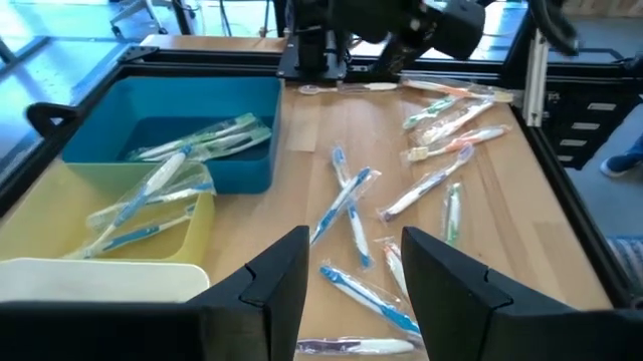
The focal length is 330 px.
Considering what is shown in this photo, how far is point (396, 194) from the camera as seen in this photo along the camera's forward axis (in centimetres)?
43.2

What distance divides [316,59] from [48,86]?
2.40m

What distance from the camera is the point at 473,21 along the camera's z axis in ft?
0.86

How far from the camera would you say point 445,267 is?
0.245ft

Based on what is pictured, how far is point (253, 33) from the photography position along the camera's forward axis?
2.52 meters

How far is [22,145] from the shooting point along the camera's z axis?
172.7cm

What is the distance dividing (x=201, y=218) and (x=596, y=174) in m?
1.92

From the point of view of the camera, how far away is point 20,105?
6.459 feet

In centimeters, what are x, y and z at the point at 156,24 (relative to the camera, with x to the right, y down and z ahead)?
(-138.1, -130.9, 264.5)

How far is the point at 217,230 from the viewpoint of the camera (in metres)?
0.39

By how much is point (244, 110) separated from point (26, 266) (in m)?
0.34

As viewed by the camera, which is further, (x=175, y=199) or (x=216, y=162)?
(x=216, y=162)

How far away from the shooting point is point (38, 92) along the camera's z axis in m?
2.06

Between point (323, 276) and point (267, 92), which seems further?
point (267, 92)

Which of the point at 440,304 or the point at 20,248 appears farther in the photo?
the point at 20,248

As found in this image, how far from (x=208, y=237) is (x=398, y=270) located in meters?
0.22

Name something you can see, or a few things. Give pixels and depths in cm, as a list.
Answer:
- yellow bin [131,221]: 38.0 cm
- teal bin [171,130]: 51.7 cm

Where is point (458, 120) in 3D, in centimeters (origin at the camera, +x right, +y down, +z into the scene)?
(21.9, -10.3, 52.9)
